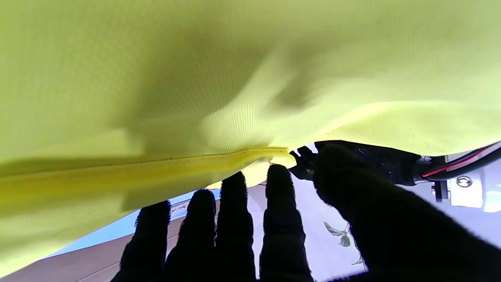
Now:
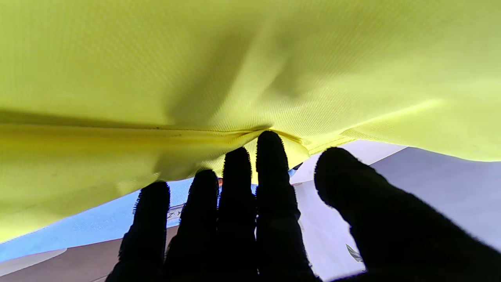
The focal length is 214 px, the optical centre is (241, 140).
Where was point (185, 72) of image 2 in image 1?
[202, 108]
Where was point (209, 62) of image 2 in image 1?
[222, 99]
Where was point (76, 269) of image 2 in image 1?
[68, 266]
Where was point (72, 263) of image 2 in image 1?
[65, 260]
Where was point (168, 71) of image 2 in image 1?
[188, 109]
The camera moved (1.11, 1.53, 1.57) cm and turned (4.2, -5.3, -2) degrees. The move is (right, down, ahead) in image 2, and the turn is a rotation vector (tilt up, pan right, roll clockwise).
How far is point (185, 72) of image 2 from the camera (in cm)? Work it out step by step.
Same point in image 1: (202, 108)
Lens distortion: small
Corrected for the turn = (202, 108) rotated by (-4.2, 5.3, 2) degrees = (223, 123)
Parallax in y = 123 - 72 = 51 px
Pixels from centre = 123 - 140 = -17 px
Depth = (focal length * move down - pixels from centre * move ahead) / parallax = (214 * 1.53 - (-17) * 1.57) / 51 = (327.42 - (-26.69)) / 51 = 354.11 / 51 = 6.9 cm
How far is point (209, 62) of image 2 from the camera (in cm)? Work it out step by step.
Same point in image 1: (222, 99)
Lens distortion: small
Corrected for the turn = (222, 99) rotated by (-4.2, 5.3, 2) degrees = (243, 115)
Parallax in y = 115 - 62 = 53 px
Pixels from centre = 115 - 140 = -25 px
Depth = (focal length * move down - pixels from centre * move ahead) / parallax = (214 * 1.53 - (-25) * 1.57) / 53 = (327.42 - (-39.25)) / 53 = 366.67 / 53 = 6.9 cm
